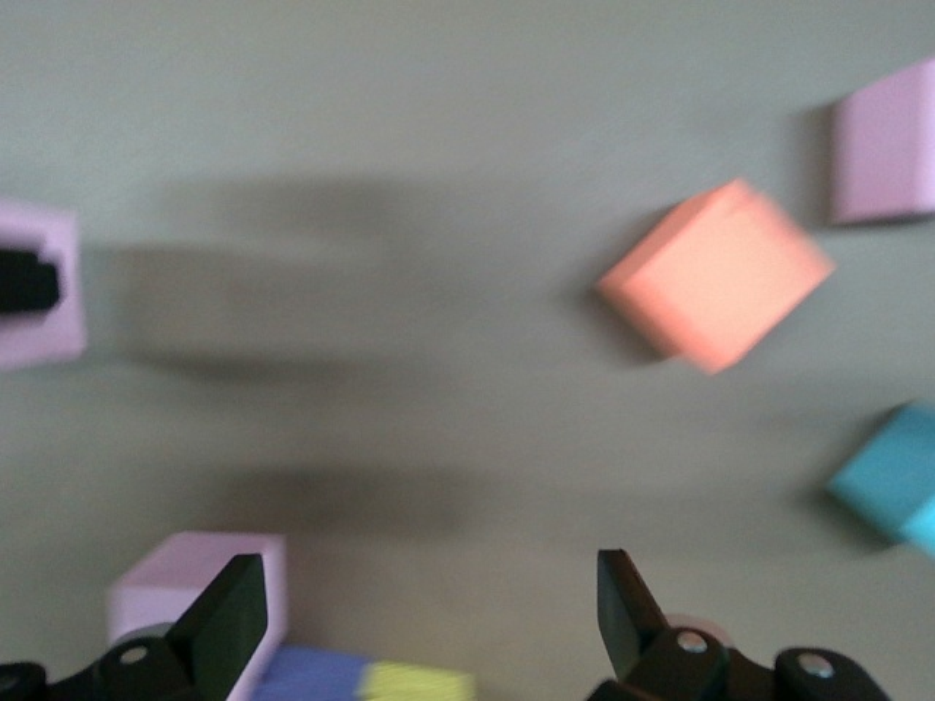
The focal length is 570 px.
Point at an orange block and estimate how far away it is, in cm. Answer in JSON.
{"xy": [725, 266], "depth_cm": 25.2}
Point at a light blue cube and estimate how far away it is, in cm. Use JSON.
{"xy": [887, 482], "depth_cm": 28.4}
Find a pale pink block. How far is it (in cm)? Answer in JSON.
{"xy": [50, 336], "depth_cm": 26.2}
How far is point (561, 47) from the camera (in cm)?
29.5
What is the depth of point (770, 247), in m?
0.252
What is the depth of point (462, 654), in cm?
34.0
